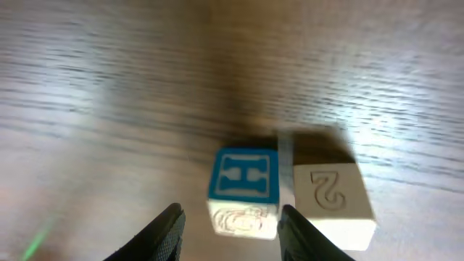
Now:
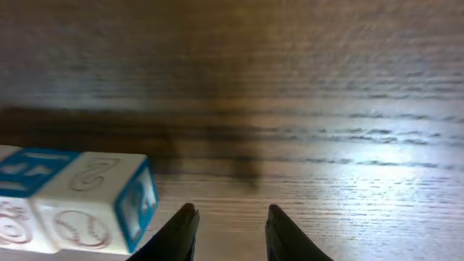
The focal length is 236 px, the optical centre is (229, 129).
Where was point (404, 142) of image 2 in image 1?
out of view
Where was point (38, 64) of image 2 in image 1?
[189, 80]
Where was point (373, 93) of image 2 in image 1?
out of view
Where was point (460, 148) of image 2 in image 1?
out of view
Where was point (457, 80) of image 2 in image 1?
out of view
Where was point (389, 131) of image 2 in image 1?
out of view
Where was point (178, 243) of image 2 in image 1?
on the gripper
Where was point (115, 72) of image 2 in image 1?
[263, 99]
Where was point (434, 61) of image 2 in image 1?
out of view
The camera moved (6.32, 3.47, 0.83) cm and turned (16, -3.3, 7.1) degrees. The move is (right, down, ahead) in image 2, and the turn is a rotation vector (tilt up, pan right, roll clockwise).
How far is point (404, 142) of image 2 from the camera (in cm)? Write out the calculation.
Match in image 1: out of view, so can't triangulate
Depth by eye: about 8.8 cm
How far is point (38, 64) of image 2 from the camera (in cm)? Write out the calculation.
Match in image 1: (189, 80)
Lens distortion: small
With the camera's turn undone = (189, 80) rotated by (-16, 3.3, -7.1) degrees = (202, 151)
Parallax in x = 202 - 38 = 164 px
Pixels from centre = 202 - 229 = -27 px
Depth = (focal length * move right - pixels from centre * move ahead) / parallax = (236 * 6.32 - (-27) * 0.83) / 164 = (1491.52 - (-22.41)) / 164 = 1513.93 / 164 = 9.2 cm
